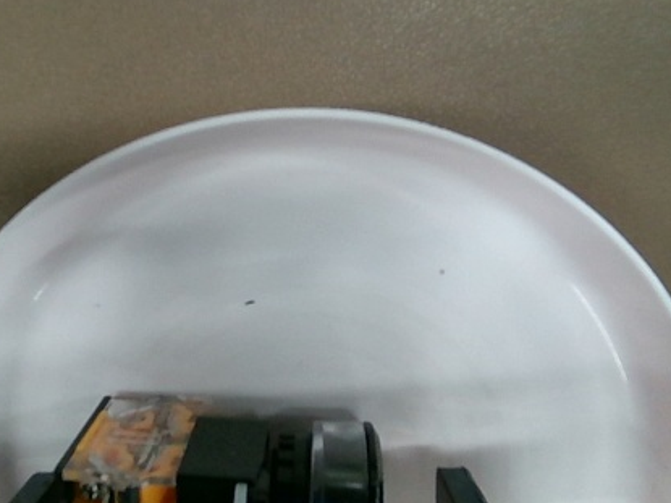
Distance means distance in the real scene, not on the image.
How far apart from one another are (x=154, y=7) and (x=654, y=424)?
0.490 ft

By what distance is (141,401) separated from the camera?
0.15 m

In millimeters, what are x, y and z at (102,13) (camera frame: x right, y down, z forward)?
(-51, -52, 133)

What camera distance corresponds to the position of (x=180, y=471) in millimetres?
128

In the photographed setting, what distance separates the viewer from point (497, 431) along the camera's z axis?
15.9cm

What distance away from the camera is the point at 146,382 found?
151mm

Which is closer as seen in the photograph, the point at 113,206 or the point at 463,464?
the point at 113,206

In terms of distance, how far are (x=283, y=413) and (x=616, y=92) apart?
0.352 feet

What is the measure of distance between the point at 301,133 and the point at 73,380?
82 millimetres

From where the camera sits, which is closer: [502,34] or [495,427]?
[502,34]

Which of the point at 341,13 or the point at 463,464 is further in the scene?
the point at 463,464

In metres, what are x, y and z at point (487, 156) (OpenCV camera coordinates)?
(0.029, -0.018, 0.123)

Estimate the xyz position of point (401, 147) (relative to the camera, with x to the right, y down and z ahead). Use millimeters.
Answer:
(13, -21, 131)

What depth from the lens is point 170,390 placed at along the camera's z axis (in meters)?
0.15

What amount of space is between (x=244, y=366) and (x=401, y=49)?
8.2 centimetres

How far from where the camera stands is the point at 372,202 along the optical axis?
0.14 metres

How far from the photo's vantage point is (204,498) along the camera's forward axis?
127 millimetres

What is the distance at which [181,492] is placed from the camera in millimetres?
127

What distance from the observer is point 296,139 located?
132mm

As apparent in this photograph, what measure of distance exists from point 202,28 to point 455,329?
0.294 feet
